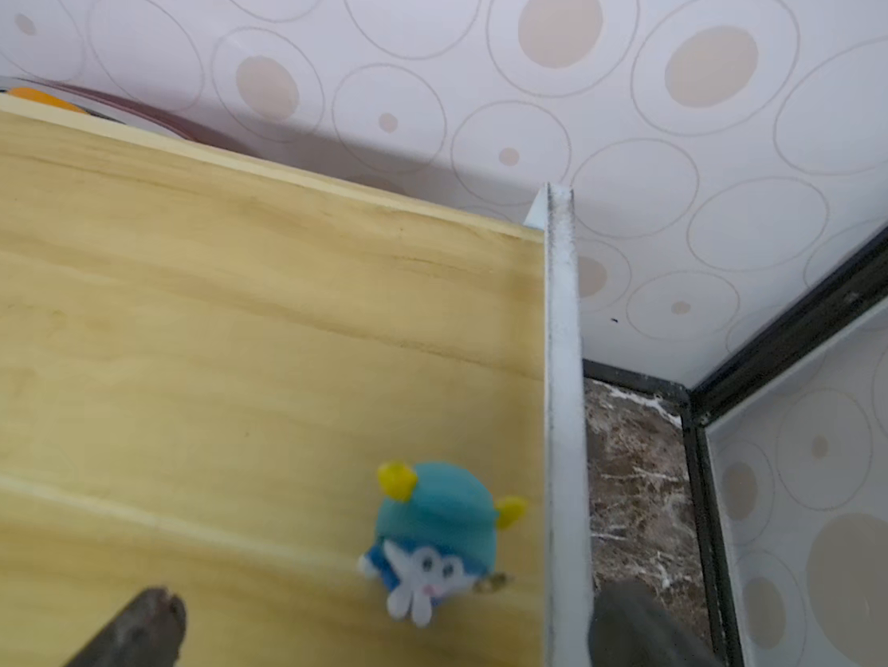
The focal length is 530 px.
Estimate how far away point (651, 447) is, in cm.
57.0
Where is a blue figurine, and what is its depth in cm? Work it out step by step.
Position in the image: (430, 557)
Edge pixels: (375, 528), (494, 562)
Apparent size = √((494 − 375)² + (562 − 528)²) = 124 px
Physical size ≈ 2.7 cm
Distance from the camera = focal length × physical size / apparent size = 530 × 2.7 / 124 = 11.5 cm
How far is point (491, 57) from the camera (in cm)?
41.4
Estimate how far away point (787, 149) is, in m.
0.417
